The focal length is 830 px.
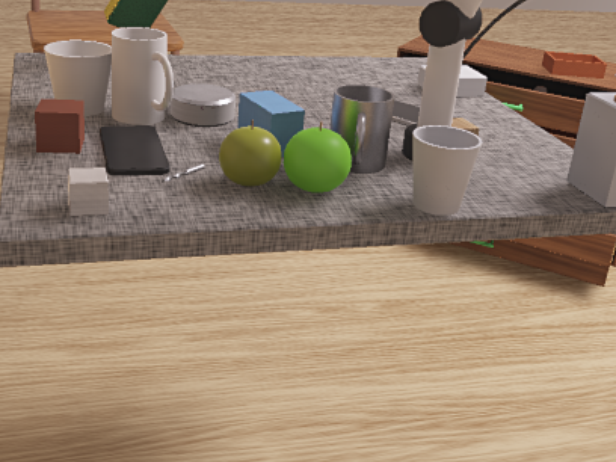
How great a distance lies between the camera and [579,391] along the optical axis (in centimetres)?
183.6

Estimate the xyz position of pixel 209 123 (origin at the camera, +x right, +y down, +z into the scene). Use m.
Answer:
(-0.128, -0.139, 1.061)

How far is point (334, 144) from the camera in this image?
0.875 meters

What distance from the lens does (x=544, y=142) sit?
1.132 m

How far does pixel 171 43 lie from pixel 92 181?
1.723 metres

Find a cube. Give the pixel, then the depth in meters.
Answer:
(59,126), 0.930 meters

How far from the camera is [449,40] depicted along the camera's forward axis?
3.094ft

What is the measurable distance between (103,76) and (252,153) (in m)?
0.296

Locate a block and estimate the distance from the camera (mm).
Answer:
(271, 115), 960 mm

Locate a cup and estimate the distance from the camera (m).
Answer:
[443,168], 0.853 m

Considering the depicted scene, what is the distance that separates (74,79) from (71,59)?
27mm

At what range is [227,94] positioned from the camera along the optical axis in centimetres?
108.5

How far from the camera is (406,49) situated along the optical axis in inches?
95.25

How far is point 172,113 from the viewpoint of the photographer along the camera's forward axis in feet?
3.527

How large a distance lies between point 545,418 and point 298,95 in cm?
92.9

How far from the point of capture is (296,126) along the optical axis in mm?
985

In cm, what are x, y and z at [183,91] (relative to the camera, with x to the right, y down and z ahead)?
(-16.4, -18.4, 108.0)

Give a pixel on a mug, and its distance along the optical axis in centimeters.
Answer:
(363, 124), 91.5 centimeters
